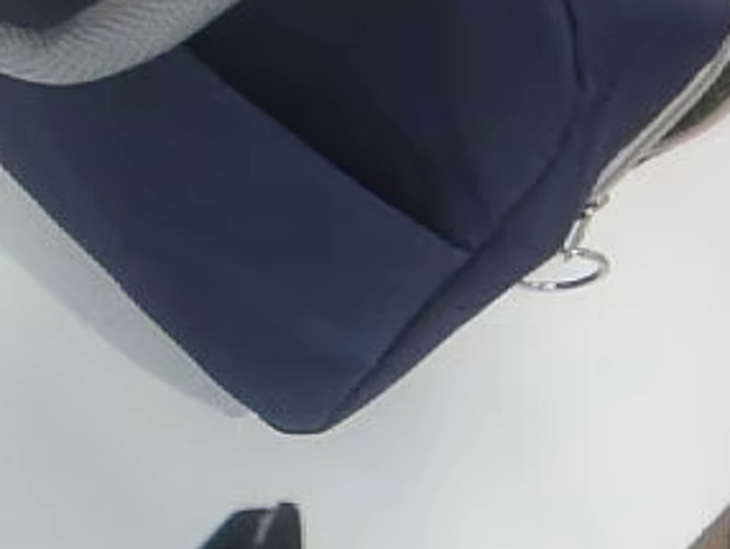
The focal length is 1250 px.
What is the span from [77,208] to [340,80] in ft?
0.347

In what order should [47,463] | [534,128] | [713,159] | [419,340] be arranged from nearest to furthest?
[534,128] < [419,340] < [47,463] < [713,159]

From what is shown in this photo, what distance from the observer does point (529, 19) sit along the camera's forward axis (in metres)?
0.192

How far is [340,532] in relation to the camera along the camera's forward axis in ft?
1.218

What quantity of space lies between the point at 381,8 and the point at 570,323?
225 mm

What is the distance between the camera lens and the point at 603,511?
0.397 m

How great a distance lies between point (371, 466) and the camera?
380 mm

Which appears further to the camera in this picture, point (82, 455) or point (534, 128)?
point (82, 455)

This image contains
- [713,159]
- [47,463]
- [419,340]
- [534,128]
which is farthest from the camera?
[713,159]

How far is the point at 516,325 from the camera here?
0.408 m

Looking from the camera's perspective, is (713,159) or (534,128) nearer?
(534,128)

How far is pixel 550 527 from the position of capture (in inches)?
15.36

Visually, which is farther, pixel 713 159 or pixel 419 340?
pixel 713 159

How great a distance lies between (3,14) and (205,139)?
0.047 meters

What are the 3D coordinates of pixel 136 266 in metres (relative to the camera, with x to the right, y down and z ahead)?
(-0.054, -0.002, 0.307)

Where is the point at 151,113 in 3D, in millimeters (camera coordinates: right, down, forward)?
(-42, -32, 257)

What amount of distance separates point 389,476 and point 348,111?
17.6 centimetres

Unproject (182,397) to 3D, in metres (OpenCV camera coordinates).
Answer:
(-0.053, 0.036, 0.373)

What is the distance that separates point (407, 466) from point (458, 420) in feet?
0.074

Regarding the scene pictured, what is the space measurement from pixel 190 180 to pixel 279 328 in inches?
1.68

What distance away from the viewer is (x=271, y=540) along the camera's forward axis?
10.8cm

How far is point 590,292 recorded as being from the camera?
1.379 ft

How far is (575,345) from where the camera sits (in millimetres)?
412
